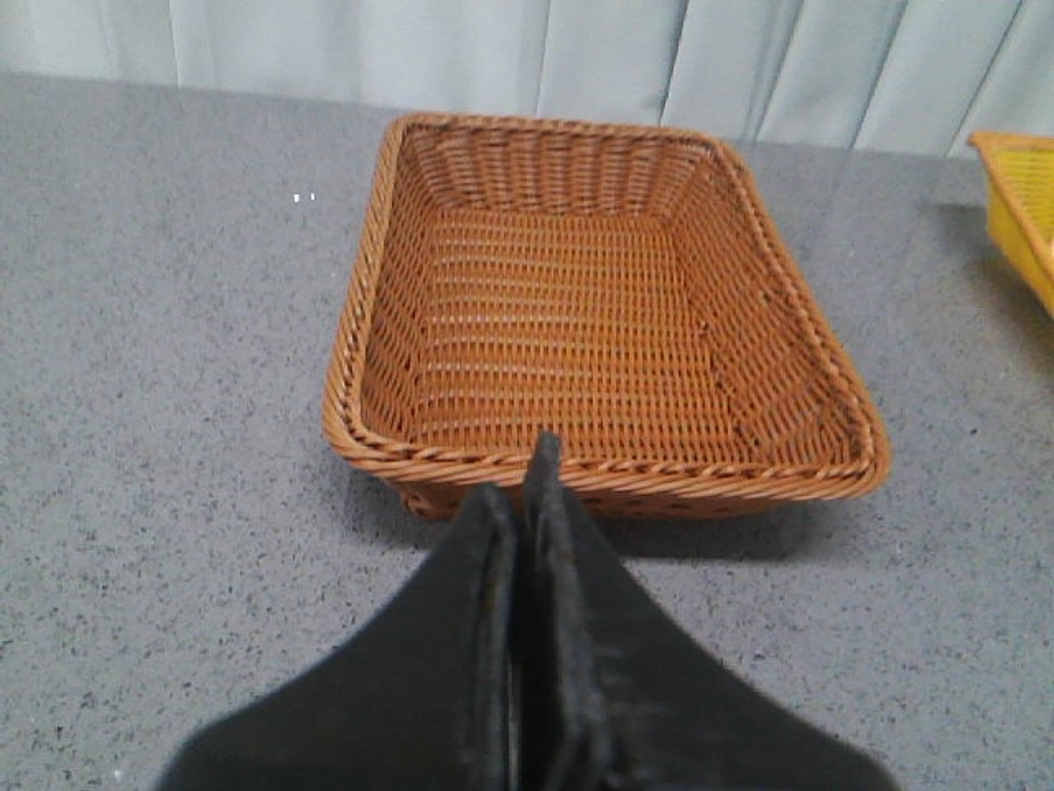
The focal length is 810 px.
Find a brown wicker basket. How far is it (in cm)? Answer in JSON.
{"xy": [590, 284], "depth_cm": 51.8}
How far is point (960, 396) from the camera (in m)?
0.491
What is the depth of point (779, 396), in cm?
41.3
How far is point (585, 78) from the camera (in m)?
0.717
